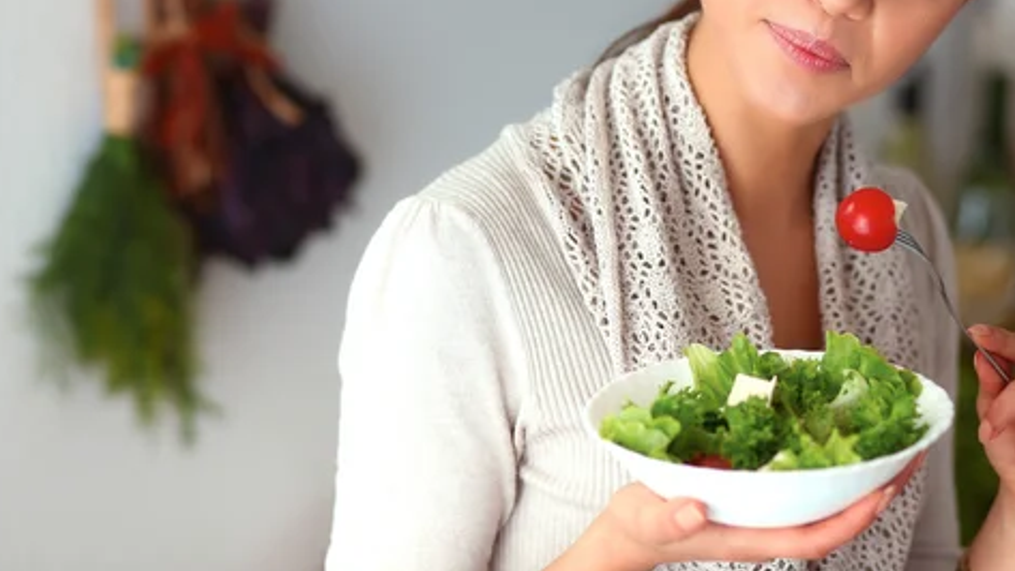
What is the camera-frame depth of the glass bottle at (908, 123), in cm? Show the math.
Edges: (920, 64), (923, 180)
Physical size parallel to the image plane ≈ 10.8 cm
Size in pixels = sqrt((923 - 920)^2 + (180 - 64)^2) = 116 px
Focal length ≈ 2820 px
Distance = focal length * physical size / size in pixels = 2820 * 10.8 / 116 = 262.6 cm
